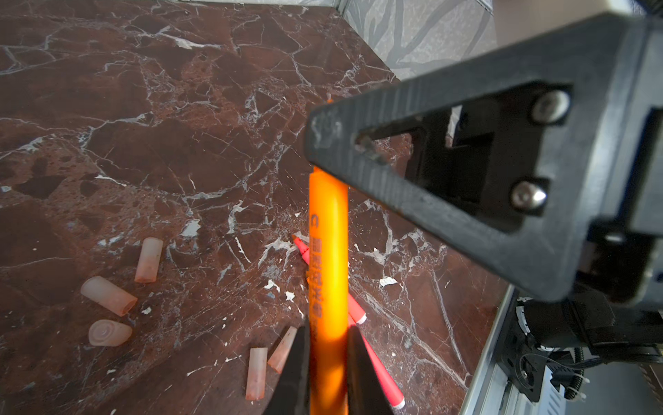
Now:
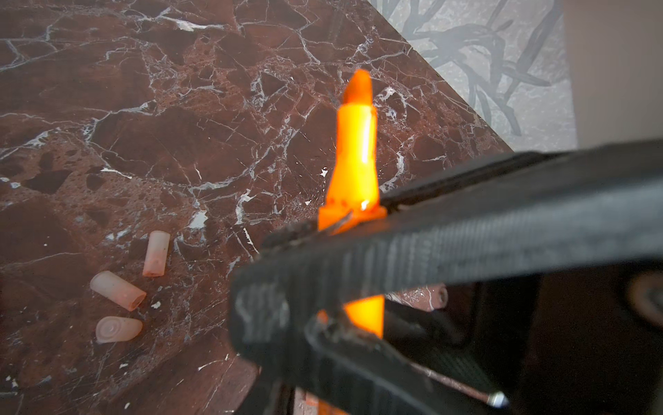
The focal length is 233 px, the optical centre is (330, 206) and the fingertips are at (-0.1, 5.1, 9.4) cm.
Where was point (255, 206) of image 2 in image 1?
[246, 216]
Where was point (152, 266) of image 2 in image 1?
[145, 272]
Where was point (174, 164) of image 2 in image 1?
[169, 174]
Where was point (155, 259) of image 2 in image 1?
[148, 265]
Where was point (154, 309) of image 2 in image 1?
[144, 314]
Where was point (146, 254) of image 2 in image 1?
[139, 260]
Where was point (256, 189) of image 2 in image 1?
[248, 200]
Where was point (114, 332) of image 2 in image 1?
[106, 335]
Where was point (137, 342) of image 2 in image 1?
[126, 347]
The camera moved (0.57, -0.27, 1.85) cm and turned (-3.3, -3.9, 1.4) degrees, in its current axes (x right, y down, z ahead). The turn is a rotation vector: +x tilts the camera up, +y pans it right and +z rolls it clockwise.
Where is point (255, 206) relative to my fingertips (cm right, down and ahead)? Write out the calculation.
Same point in image 1: (246, 216)
Lens distortion: small
With the camera's turn undone = (246, 216) rotated by (3.3, 3.9, -1.4) degrees = (264, 204)
Disparity in x = 264 - 255 = 9 px, too small to triangulate
Depth by eye ≈ 26.5 cm
Right of the camera = (x - centre x) * depth / focal length = (255 - 330) * 26.5 / 233 = -8.5 cm
Down from the camera = (y - centre y) * depth / focal length = (206 - 206) * 26.5 / 233 = 0.0 cm
Offset = (right, down, depth) - fingertips = (-8.5, 0.0, 26.5) - (-0.1, 5.1, 9.4) = (-8.4, -5.1, 17.1) cm
If I closed now, would that point be between the fingertips? no
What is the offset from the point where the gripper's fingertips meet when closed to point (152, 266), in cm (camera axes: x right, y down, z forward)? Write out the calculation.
Same point in image 1: (145, 272)
Lens distortion: small
With the camera's turn undone = (145, 272) rotated by (3.3, 3.9, -1.4) degrees = (173, 259)
Disparity in x = 173 - 152 = 21 px
Pixels from centre = 173 - 330 = -157 px
Depth = (focal length * move right - pixels from centre * move ahead) / disparity = (233 * 0.57 - (-157) * 1.85) / 21 = (132.81 - (-290.45)) / 21 = 423.26 / 21 = 20.2 cm
Right of the camera ≈ -15.5 cm
Down from the camera ≈ 4.9 cm
Offset = (right, down, depth) - fingertips = (-15.5, 4.9, 20.2) - (-0.1, 5.1, 9.4) = (-15.4, -0.2, 10.8) cm
If I closed now, would that point be between the fingertips? no
